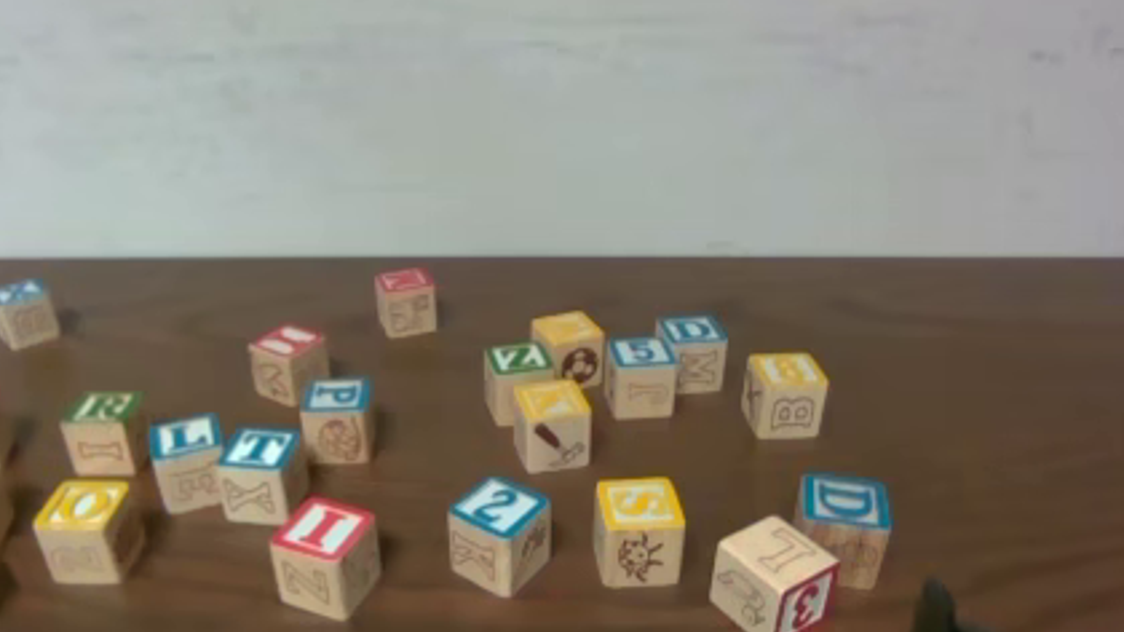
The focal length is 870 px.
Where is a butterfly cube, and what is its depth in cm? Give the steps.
Position in the image: (325, 553)
Edges: (270, 542), (379, 572)
Size in the image = √((379 - 270)² + (572 - 542)²) = 113 px
Physical size ≈ 4.3 cm
Distance = focal length · physical size / size in the image = 870 · 4.3 / 113 = 33.1 cm
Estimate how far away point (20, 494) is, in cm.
40.4
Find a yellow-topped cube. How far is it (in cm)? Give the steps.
Position in the image: (640, 512)
Edges: (639, 480), (639, 585)
Size in the image = 585 - 480 = 105 px
Physical size ≈ 4.0 cm
Distance = focal length · physical size / size in the image = 870 · 4.0 / 105 = 33.1 cm
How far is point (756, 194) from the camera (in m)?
0.58
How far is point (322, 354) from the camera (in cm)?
45.6
